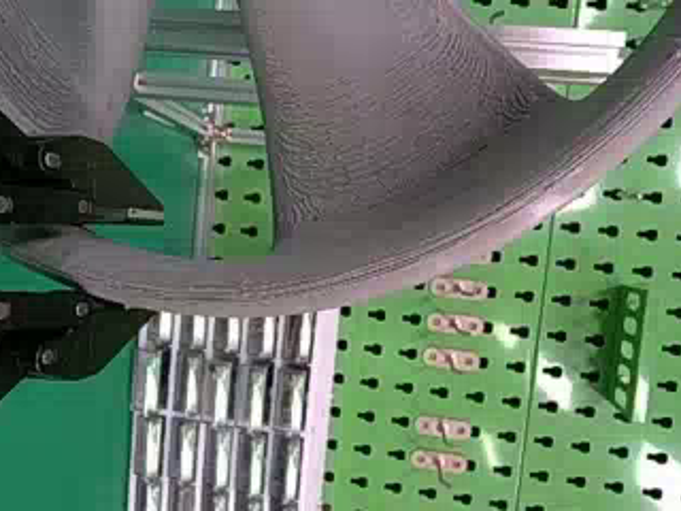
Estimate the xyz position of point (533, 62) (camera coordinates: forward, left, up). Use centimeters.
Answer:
(21.9, -9.2, 9.2)

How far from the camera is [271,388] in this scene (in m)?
0.511

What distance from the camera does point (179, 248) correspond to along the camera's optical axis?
0.631 meters

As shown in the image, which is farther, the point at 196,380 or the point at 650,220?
the point at 650,220

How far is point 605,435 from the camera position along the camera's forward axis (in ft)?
2.001

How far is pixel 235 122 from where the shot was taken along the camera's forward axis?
673 millimetres

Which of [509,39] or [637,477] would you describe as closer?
[509,39]

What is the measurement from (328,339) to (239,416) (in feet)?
0.503

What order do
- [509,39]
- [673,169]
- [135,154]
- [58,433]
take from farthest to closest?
[673,169] → [135,154] → [58,433] → [509,39]

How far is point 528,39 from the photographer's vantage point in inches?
8.55

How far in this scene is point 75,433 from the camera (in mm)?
460

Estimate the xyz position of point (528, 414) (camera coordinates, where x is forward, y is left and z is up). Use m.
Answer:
(0.623, -0.258, -0.218)

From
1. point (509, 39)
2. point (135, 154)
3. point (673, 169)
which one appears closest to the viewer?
point (509, 39)

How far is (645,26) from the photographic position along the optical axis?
1.949 ft

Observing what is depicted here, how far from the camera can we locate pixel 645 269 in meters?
0.606

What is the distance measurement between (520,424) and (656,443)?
17.7 centimetres

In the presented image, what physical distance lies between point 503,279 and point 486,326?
6.8 centimetres

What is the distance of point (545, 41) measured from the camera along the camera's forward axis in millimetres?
216

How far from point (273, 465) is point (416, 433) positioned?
22.4 centimetres

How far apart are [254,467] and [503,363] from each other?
1.152 feet

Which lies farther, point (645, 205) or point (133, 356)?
point (645, 205)

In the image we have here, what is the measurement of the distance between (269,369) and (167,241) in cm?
22.3

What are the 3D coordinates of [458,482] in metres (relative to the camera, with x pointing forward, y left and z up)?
(0.638, -0.166, -0.319)
